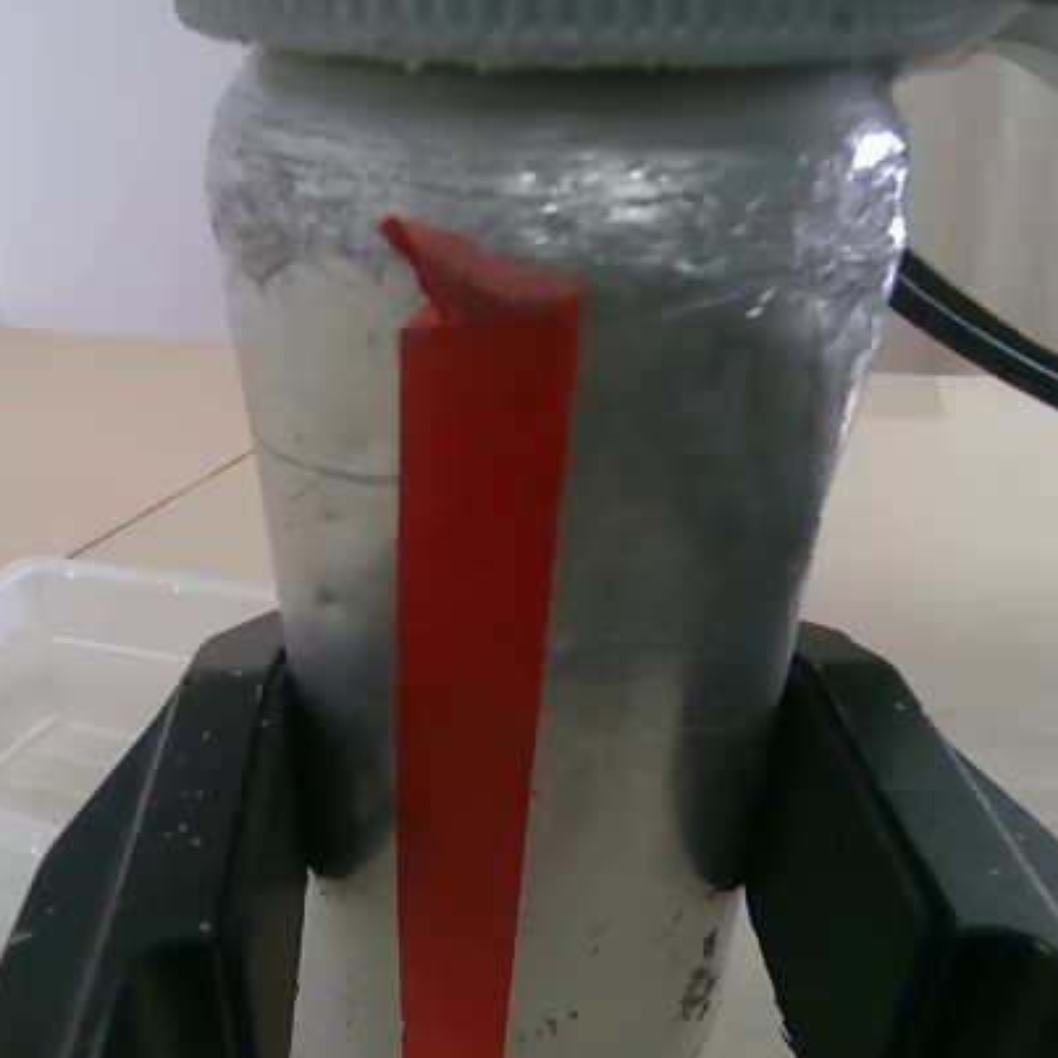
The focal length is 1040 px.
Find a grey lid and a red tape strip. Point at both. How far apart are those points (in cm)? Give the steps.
Grey lid: pixel (704, 27), depth: about 5.4 cm
Red tape strip: pixel (465, 639), depth: about 6.5 cm
Difference in the image plane: about 3.5 cm
Depth difference = 6.5 - 5.4 = 1.1 cm
Total distance = sqrt(difference in the image plane^2 + depth difference^2) = sqrt(3.5^2 + 1.1^2) = 3.7 cm
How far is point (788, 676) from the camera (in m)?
0.080
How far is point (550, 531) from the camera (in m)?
0.062
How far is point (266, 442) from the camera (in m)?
0.070
